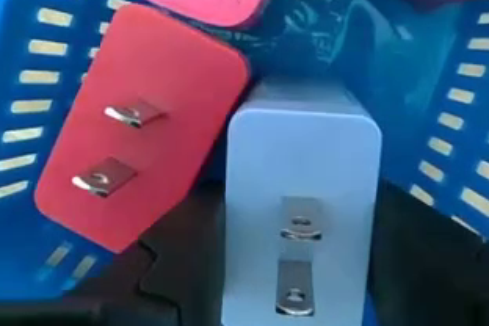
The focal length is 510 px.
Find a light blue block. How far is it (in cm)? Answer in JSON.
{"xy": [303, 129], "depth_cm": 8.9}
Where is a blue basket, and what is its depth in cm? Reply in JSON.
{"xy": [483, 79], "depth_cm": 12.0}
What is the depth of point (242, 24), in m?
0.107
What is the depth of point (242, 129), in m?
0.091
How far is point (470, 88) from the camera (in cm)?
12.4
